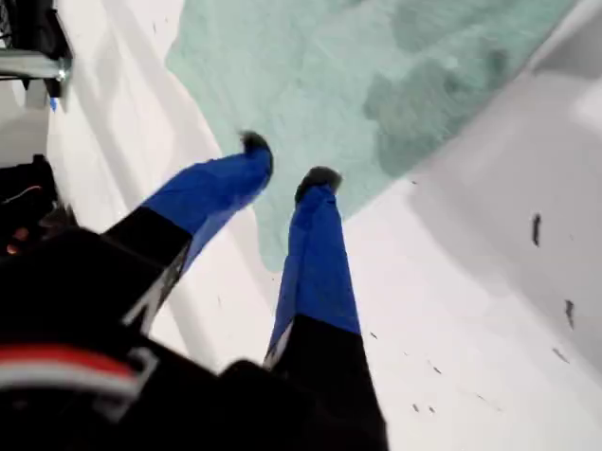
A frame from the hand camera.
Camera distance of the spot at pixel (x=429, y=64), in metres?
0.219 m
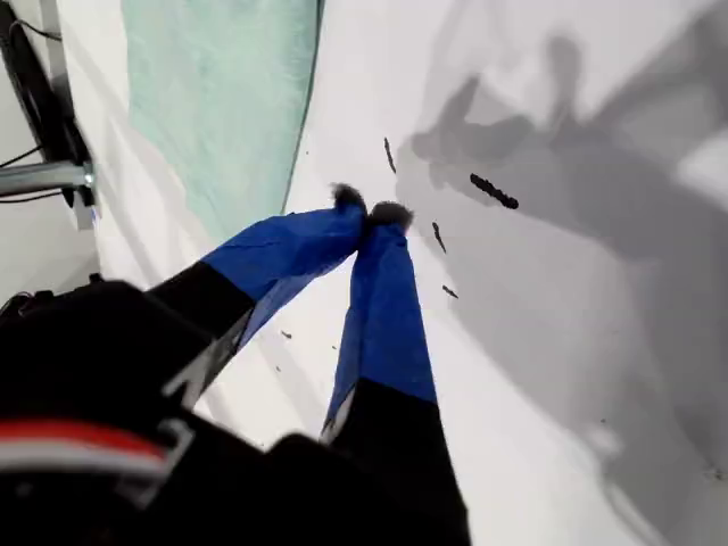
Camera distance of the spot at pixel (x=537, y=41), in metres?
0.141 m
